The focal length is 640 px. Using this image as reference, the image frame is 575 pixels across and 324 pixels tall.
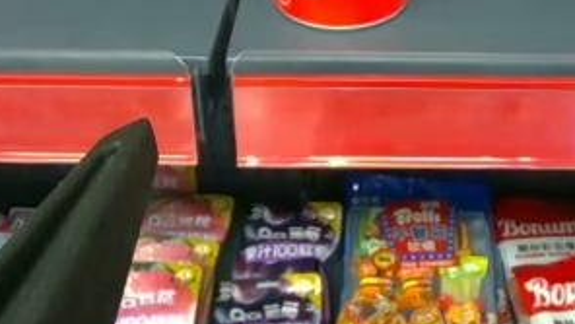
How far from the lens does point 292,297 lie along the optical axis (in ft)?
2.12

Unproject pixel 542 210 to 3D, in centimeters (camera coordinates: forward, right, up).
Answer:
(69.4, 29.0, -5.6)

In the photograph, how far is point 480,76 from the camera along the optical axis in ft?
0.86

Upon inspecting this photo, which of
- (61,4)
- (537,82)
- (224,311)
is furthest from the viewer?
(224,311)

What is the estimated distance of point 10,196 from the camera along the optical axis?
0.79 metres

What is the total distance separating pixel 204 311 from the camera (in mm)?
643

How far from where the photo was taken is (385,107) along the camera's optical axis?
0.27 meters

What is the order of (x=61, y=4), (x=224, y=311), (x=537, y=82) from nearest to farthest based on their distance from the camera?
(x=537, y=82) < (x=61, y=4) < (x=224, y=311)

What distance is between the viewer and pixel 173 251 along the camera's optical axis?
680 mm

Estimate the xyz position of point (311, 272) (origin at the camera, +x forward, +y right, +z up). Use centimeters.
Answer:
(65.9, 2.6, -11.6)

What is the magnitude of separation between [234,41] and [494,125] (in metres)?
0.12

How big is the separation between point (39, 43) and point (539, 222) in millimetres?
558

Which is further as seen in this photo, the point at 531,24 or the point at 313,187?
the point at 313,187

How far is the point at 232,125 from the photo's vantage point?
285 mm

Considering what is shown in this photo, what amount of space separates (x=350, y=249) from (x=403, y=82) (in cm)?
41.2

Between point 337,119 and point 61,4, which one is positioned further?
point 61,4

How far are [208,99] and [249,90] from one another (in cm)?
2.2

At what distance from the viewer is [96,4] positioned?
321mm

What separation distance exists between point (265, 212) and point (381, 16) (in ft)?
1.50

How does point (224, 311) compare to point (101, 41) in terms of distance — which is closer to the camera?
point (101, 41)

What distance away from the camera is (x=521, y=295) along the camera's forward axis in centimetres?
60.3

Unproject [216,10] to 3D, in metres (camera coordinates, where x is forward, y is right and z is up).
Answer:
(0.309, -0.033, 0.072)

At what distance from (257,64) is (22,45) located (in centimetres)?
10.9
